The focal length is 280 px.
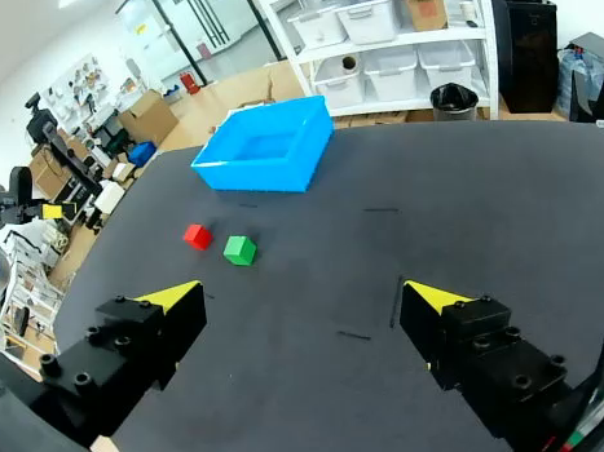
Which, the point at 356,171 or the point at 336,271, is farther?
the point at 356,171

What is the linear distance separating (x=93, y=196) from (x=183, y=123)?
1.451 m

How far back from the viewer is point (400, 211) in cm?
32.3

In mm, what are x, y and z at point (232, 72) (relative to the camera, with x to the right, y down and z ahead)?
(-1081, -2262, 3546)

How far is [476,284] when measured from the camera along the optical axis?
0.759 feet

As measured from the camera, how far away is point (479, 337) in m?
0.063

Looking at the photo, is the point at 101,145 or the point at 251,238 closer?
the point at 251,238

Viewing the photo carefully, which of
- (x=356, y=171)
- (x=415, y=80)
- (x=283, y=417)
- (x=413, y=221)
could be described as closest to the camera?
(x=283, y=417)

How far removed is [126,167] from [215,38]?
86.30 inches

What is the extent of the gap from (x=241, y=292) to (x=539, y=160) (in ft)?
1.458

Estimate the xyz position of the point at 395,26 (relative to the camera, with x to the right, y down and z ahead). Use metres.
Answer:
(0.442, -0.941, 0.991)

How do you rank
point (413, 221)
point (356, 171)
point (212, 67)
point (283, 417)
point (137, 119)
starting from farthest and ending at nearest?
point (212, 67), point (137, 119), point (356, 171), point (413, 221), point (283, 417)

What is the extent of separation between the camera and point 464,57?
3.476 ft

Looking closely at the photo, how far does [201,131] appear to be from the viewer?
8.495 ft

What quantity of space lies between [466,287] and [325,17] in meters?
1.447

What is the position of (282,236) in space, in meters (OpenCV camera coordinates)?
(-0.027, 0.015, 0.380)

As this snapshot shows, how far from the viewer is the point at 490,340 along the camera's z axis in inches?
2.43

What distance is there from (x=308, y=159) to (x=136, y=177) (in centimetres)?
299.0

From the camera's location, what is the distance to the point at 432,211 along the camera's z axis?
302 mm

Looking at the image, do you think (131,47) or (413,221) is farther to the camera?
(131,47)

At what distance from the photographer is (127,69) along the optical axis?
3.141 meters

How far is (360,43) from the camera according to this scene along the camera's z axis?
1.113 m

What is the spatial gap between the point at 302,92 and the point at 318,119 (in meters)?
2.105
